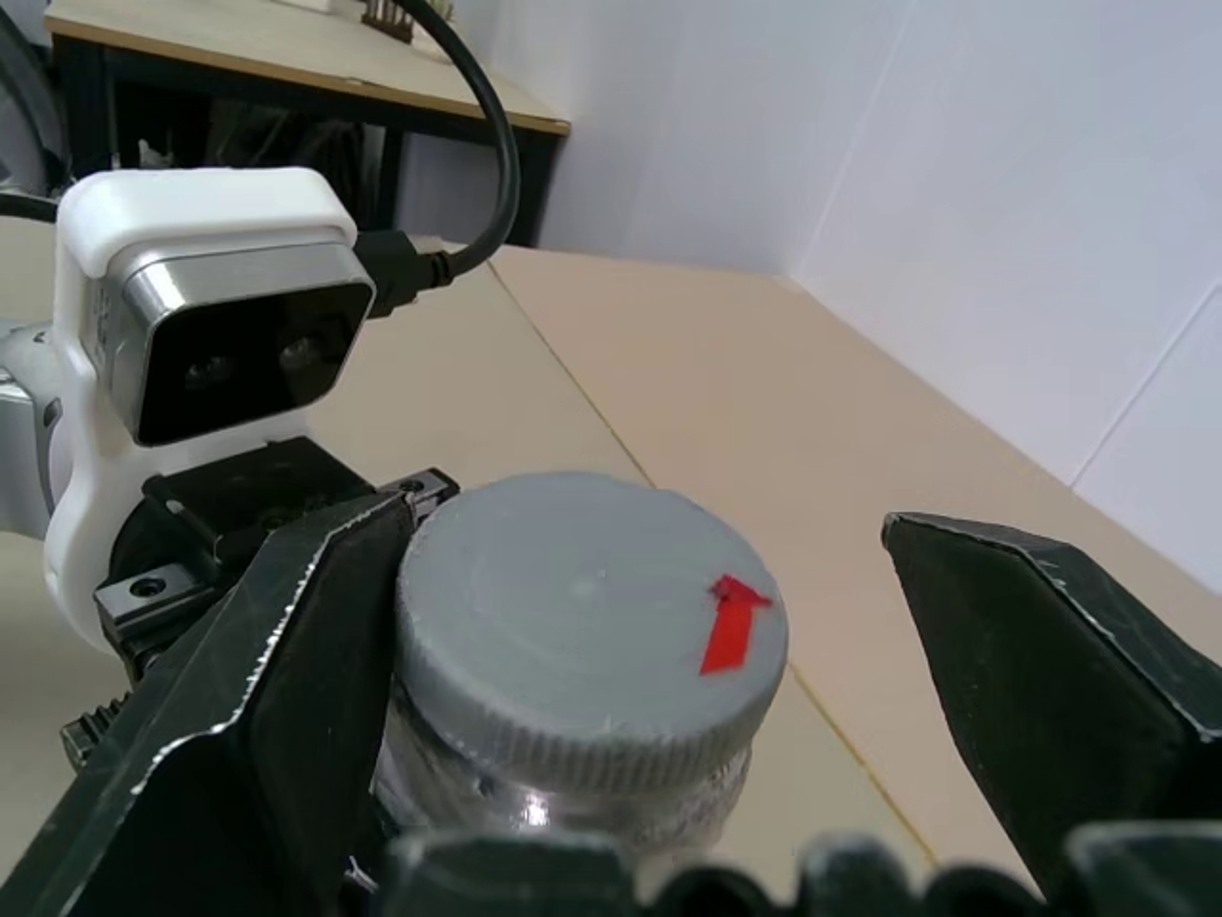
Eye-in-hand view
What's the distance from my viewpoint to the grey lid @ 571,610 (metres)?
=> Approximately 0.078 metres.
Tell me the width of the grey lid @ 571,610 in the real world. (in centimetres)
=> Approximately 4.2 centimetres.
